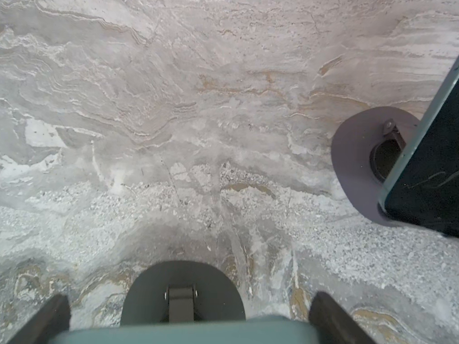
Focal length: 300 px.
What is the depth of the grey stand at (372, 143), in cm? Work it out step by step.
Real span ≈ 8.0 cm
Edges: (357, 209), (381, 107)
Span in pixels = sqrt((381 - 357)^2 + (209 - 107)^2) = 105 px
Depth = focal length * real span / span in pixels = 300 * 8.0 / 105 = 22.9 cm
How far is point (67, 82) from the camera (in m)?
0.25
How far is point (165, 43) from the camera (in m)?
0.26
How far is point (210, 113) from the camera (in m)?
0.24
